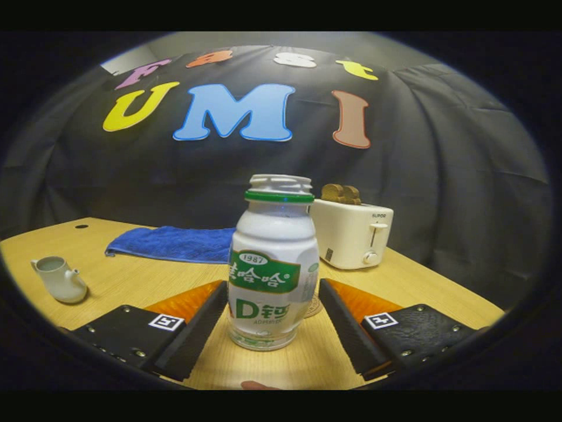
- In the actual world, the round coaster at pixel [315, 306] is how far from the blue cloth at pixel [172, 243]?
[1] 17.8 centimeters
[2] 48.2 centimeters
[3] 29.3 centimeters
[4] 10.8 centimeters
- 3
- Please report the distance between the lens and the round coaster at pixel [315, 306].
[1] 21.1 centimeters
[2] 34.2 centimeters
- 1
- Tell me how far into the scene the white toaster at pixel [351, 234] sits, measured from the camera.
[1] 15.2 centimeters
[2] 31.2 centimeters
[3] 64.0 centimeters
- 2
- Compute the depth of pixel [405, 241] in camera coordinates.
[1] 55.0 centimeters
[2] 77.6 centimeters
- 1
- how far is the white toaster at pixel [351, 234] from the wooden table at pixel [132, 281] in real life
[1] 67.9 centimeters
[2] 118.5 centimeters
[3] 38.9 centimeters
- 3
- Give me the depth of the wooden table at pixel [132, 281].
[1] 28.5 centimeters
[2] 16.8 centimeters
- 2
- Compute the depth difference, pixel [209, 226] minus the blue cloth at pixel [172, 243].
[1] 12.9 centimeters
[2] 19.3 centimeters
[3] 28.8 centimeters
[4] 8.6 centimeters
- 2
